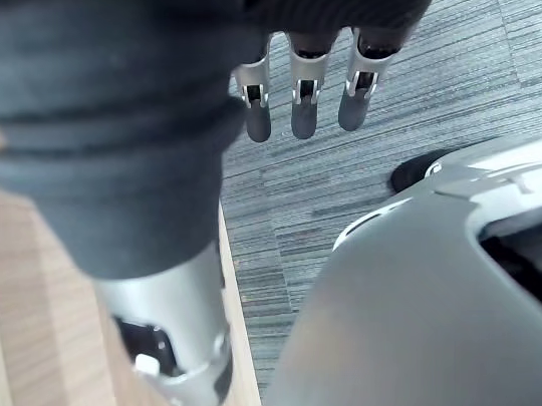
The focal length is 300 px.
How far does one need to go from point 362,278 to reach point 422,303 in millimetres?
29

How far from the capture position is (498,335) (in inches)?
3.56

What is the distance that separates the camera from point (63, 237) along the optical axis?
60mm

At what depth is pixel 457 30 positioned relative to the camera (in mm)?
509

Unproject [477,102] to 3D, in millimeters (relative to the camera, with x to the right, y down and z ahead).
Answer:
(343, -167, 506)

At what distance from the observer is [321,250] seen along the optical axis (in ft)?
2.013

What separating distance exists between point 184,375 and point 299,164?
1.857ft

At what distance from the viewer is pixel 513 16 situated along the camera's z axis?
1.577 feet

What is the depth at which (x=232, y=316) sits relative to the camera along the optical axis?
67.3cm

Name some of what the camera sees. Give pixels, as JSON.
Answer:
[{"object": "wood panel", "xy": [33, 349]}]

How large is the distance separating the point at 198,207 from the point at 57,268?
0.768 meters

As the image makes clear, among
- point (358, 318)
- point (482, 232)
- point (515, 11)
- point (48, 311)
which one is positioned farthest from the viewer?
point (48, 311)

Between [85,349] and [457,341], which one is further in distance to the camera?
[85,349]

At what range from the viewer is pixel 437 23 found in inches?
20.43

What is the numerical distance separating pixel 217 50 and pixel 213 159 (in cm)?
2.0

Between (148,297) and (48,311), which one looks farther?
(48,311)

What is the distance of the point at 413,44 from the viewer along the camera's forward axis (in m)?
0.533

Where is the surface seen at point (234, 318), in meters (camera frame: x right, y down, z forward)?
(-0.081, 0.257, 0.675)
